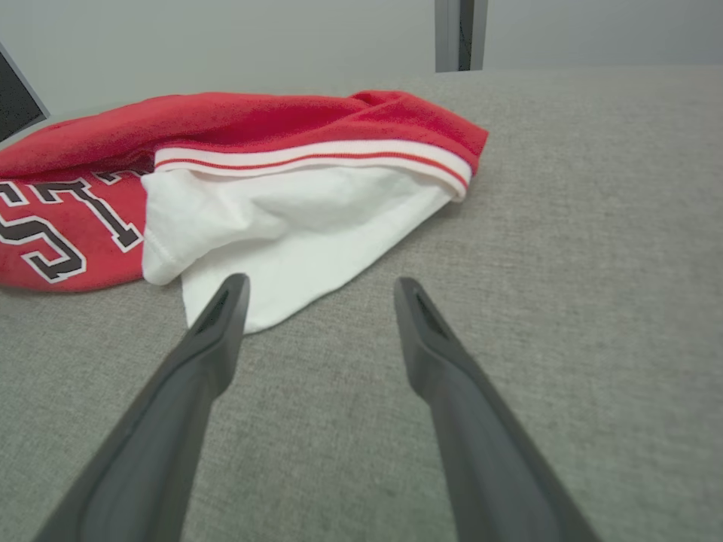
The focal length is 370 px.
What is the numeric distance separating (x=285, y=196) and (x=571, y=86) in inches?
8.68

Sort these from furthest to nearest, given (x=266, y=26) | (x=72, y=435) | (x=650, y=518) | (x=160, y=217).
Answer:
(x=266, y=26) → (x=160, y=217) → (x=72, y=435) → (x=650, y=518)

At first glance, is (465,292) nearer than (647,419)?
No

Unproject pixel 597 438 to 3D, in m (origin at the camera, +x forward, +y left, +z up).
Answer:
(0.106, -0.064, -0.046)

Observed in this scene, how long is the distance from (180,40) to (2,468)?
75.9cm

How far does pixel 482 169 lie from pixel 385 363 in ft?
0.393

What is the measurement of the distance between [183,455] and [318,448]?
5.9 cm

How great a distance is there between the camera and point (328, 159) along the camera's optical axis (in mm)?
164

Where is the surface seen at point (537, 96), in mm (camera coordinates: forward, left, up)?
(251, -114, 115)

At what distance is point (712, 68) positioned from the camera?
268 mm

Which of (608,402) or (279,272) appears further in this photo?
(279,272)

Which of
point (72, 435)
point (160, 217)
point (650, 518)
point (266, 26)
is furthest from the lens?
point (266, 26)

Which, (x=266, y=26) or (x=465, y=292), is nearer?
(x=465, y=292)

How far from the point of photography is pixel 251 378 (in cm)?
13.0

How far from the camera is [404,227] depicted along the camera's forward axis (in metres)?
0.160

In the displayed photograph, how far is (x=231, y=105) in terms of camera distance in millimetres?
174

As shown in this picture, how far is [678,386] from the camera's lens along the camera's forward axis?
11.2 centimetres

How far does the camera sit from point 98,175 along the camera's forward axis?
18.4 centimetres

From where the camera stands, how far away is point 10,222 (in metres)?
0.157

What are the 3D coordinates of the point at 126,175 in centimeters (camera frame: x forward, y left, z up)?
(18.8, 12.7, 5.2)

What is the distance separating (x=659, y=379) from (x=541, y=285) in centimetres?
4.3

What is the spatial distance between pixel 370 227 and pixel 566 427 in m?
0.099

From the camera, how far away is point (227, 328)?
0.269ft
